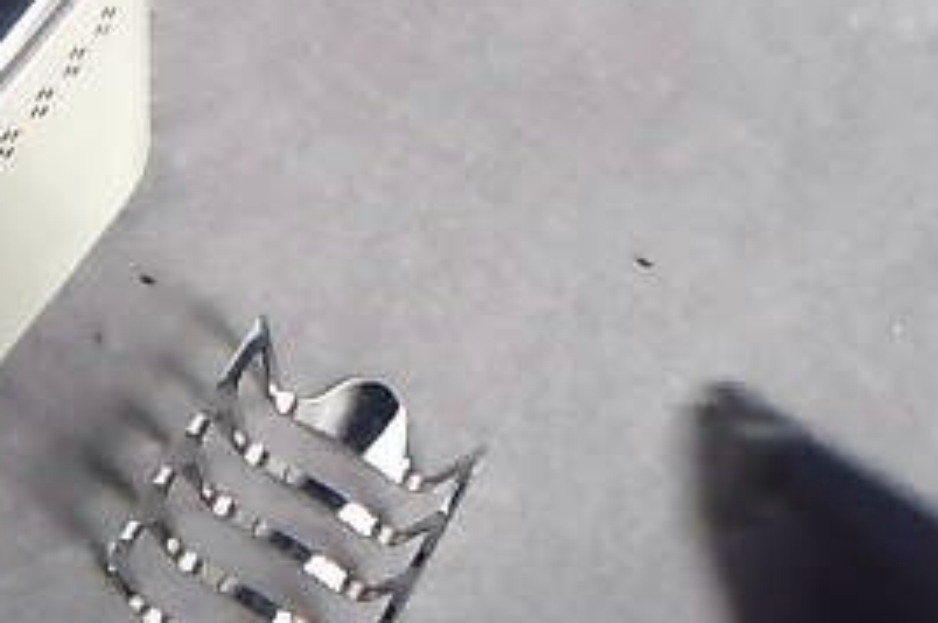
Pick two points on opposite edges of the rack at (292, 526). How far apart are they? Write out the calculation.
Real size: about 8.4 cm
Opposite edges: (149, 482), (396, 613)
Size in the image = sqrt((396 - 149)^2 + (613 - 482)^2) = 280 px
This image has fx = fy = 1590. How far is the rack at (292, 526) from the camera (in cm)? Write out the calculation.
Depth = focal length * real size / size in the image = 1590 * 8.4 / 280 = 47.7 cm
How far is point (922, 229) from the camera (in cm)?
54.7
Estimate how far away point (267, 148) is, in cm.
54.3
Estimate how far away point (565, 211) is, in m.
0.540
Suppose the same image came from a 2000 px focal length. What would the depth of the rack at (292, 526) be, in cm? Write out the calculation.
Depth = focal length * real size / size in the image = 2000 * 8.4 / 280 = 60.0 cm
